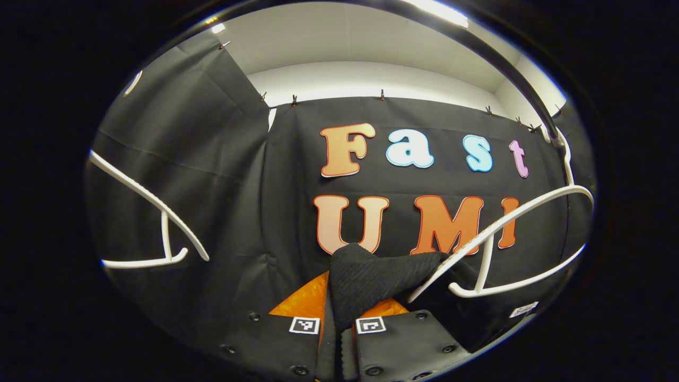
From where the picture was taken, the spot at pixel column 400, row 148 is about 28.4 in away.
From where the picture was taken, the spot at pixel column 259, row 213 is about 30.7 in away.
From where the picture was taken, the spot at pixel column 220, row 201 is about 22.2 in away.
From where the picture was taken, the spot at pixel column 324, row 231 is about 28.2 in away.
From where the picture was taken, the spot at pixel column 295, row 141 is about 34.8 in away.
From where the picture was taken, the spot at pixel column 407, row 242 is about 23.3 in away.
As far as I can tell, the spot at pixel column 268, row 115 is 37.1 in from the camera.
